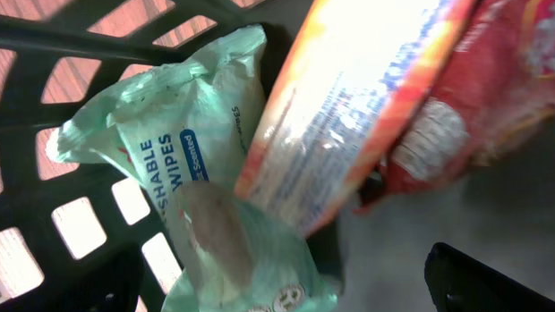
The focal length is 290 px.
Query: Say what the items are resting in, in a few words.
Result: A black plastic basket with slots
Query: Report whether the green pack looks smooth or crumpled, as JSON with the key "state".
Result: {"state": "crumpled"}
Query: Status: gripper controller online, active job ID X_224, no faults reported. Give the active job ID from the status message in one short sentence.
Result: The active job ID is X_224.
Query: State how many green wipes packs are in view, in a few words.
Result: Just one pack
Query: Compute the norm of the vector from the red bag at 496,93 to point 431,32. Answer in metres. No need to be exact.
Result: That's roughly 0.03 m.
